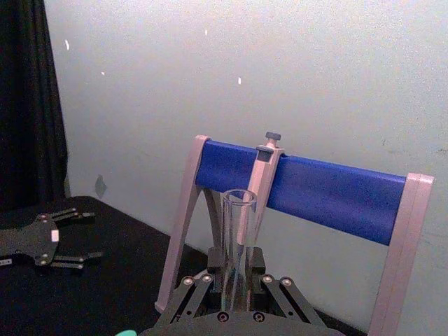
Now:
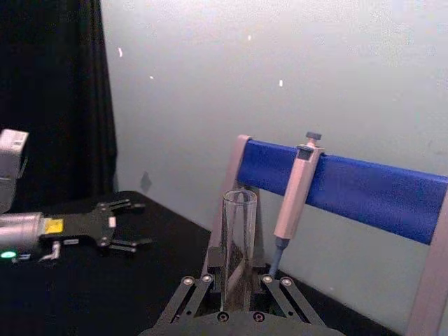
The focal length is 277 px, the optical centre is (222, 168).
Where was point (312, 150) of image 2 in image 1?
[272, 151]
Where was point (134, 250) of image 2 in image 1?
[81, 266]
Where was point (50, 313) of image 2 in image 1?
out of view
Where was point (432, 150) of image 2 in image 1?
[386, 149]
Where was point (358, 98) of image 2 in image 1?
[316, 97]
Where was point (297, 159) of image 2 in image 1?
[256, 160]
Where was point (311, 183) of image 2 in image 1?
[272, 185]
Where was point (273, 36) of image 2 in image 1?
[230, 32]
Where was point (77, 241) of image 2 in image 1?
[10, 261]
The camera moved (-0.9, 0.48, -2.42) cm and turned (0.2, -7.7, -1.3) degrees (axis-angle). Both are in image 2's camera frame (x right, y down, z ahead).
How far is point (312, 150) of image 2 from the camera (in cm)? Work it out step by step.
Match in image 1: (272, 151)
Lens distortion: small
With the camera's turn undone = (272, 151) rotated by (-0.2, 7.7, 1.3) degrees = (312, 153)
Parallax in y = 153 - 150 = 3 px, too small to triangulate
Depth: about 32.6 cm
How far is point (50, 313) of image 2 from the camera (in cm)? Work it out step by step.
Match in image 1: out of view, so can't triangulate
Depth: about 41.1 cm
